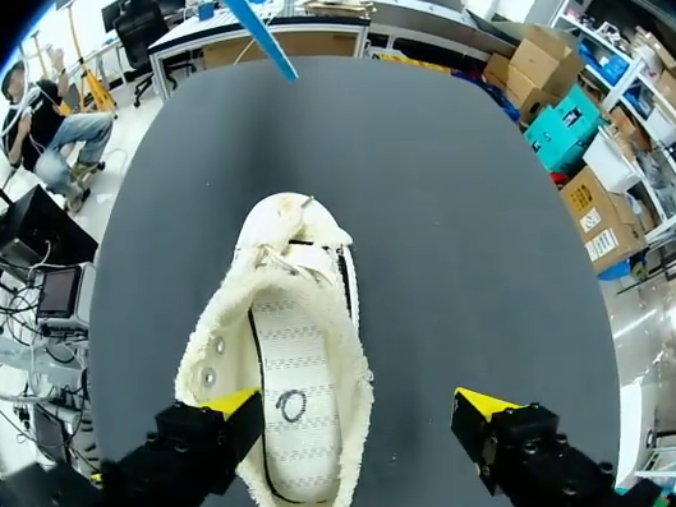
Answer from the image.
* **depth of the spot at pixel 458,372:** 204 millimeters
* **the spot at pixel 511,374 observed depth:** 206 millimeters
* **range to the spot at pixel 189,229:** 246 millimeters
* **which farther the spot at pixel 192,319 or the spot at pixel 162,224:** The spot at pixel 162,224
* **the spot at pixel 486,425-to-spot at pixel 355,165 depth gap:** 242 millimeters
* **true distance the spot at pixel 511,374 to the spot at pixel 355,165:** 285 millimeters
* **estimated 3D distance, the spot at pixel 189,229 to the spot at pixel 162,224:** 39 millimeters
